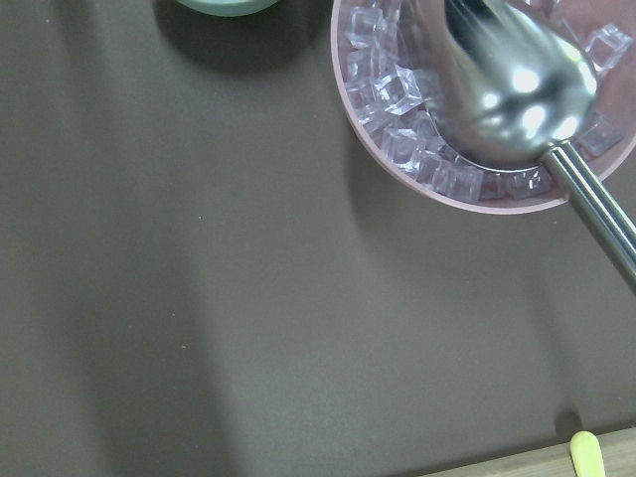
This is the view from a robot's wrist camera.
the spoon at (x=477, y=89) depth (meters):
0.276
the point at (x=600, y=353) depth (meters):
0.362
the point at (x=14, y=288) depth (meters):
0.335
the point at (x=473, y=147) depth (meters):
0.283
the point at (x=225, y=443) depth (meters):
0.343
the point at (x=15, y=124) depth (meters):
0.338
